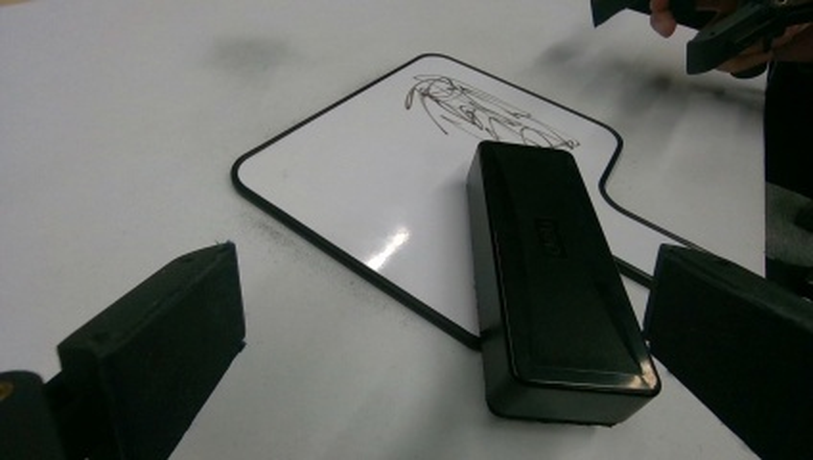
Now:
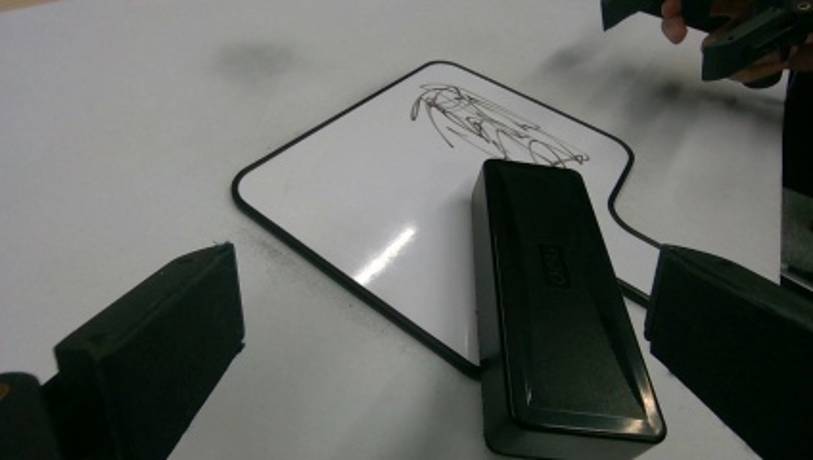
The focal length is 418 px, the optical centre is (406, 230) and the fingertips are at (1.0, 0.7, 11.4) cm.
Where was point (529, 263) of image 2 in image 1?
[526, 235]
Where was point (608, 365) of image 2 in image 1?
[604, 326]
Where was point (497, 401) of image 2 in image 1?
[499, 365]
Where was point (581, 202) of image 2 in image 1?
[574, 179]
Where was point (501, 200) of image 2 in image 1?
[496, 177]
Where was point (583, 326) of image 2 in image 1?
[579, 292]
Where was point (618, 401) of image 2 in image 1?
[615, 359]
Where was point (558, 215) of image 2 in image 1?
[552, 191]
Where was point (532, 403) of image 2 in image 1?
[532, 362]
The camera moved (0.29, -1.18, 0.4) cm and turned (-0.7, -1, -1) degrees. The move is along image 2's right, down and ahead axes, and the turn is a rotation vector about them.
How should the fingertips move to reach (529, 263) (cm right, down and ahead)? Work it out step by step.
Match in image 1: (526, 235)
Lens distortion: small
Without the rotation = (526, 235) rotated by (0.7, 1, 1) degrees = (534, 232)
Disparity in y = 232 − 263 = -31 px
Pixels from centre = 232 − 230 = 2 px
Depth = (focal length × move down − pixels from centre × move ahead) / disparity = (418 × (-1.18) − 2 × 0.4) / (-31) = (-493.24 − 0.8) / (-31) = -494.04 / (-31) = 15.9 cm
Right of the camera = (x − centre x) × depth / focal length = (529 − 406) × 15.9 / 418 = 4.7 cm
Down from the camera = (y − centre y) × depth / focal length = (263 − 230) × 15.9 / 418 = 1.3 cm
From the fingertips = (right, down, depth) − fingertips = (4.7, 1.3, 15.9) − (1.0, 0.7, 11.4) = (3.7, 0.6, 4.5) cm
If I closed now, would that point be between the fingertips? no
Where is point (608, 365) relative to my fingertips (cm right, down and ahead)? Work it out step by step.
Match in image 1: (604, 326)
Lens distortion: small
Without the rotation = (604, 326) rotated by (0.7, 1, 1) degrees = (611, 325)
Disparity in y = 325 − 365 = -40 px
Pixels from centre = 325 − 230 = 95 px
Depth = (focal length × move down − pixels from centre × move ahead) / disparity = (418 × (-1.18) − 95 × 0.4) / (-40) = (-493.24 − 38) / (-40) = -531.24 / (-40) = 13.3 cm
Right of the camera = (x − centre x) × depth / focal length = (608 − 406) × 13.3 / 418 = 6.4 cm
Down from the camera = (y − centre y) × depth / focal length = (365 − 230) × 13.3 / 418 = 4.3 cm
From the fingertips = (right, down, depth) − fingertips = (6.4, 4.3, 13.3) − (1.0, 0.7, 11.4) = (5.4, 3.6, 1.9) cm
If I closed now, would that point be between the fingertips? no
